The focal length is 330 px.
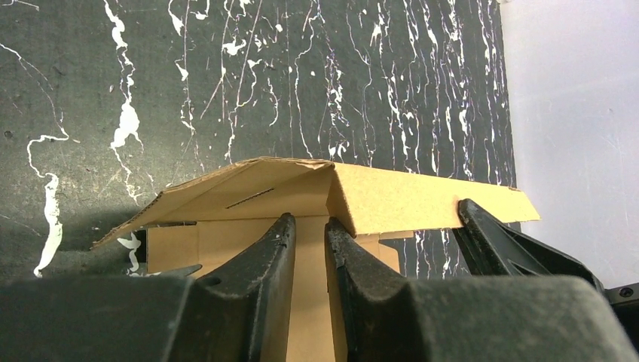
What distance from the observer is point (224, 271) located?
8.5cm

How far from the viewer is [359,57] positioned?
351mm

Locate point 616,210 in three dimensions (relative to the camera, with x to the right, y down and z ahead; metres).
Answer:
(0.552, 0.047, 0.586)

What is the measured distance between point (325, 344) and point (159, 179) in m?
0.19

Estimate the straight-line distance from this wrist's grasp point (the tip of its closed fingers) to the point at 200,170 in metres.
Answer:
0.11

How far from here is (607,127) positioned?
597 mm

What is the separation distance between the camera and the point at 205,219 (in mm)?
212

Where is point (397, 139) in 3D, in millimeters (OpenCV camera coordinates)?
(99, -52, 387)

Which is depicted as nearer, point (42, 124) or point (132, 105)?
point (42, 124)

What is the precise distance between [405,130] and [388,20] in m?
0.14

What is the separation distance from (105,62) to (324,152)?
7.09 inches

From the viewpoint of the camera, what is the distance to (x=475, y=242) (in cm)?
16.9

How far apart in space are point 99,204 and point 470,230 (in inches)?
8.00

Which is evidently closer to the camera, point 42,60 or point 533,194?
point 42,60

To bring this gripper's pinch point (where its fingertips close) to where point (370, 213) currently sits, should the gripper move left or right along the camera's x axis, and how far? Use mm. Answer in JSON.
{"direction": "right", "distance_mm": 25}

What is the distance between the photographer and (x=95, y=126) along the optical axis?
0.18 meters

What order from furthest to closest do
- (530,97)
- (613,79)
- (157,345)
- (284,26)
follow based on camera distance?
(530,97), (613,79), (284,26), (157,345)

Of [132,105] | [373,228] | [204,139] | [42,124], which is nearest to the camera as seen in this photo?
[373,228]

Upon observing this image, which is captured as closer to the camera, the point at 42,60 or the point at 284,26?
the point at 42,60

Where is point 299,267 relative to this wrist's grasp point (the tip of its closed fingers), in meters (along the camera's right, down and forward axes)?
(-0.009, 0.050, 0.116)

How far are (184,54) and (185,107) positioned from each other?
3.7 centimetres

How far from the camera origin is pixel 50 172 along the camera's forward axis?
16.7cm

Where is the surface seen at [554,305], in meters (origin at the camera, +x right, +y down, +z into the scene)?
(0.024, 0.012, 0.032)

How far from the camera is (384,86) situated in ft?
1.24

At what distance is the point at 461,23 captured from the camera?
54.8 cm

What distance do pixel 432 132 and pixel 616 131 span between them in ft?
1.36

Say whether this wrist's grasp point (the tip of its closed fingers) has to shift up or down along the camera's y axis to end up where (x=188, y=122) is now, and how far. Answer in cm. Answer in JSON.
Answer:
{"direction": "up", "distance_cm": 5.9}
